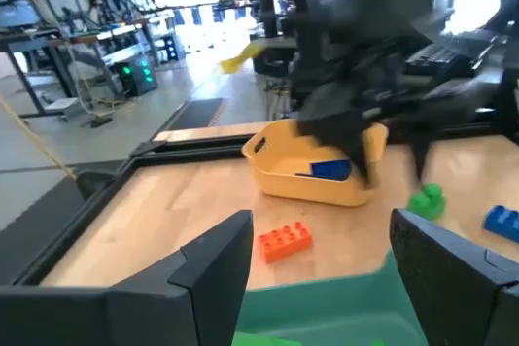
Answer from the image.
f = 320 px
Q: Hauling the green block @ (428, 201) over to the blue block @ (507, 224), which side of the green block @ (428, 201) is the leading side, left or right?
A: right
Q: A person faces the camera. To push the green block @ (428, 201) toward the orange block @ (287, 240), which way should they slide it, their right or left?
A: right
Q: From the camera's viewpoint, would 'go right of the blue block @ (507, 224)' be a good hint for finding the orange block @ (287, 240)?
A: no
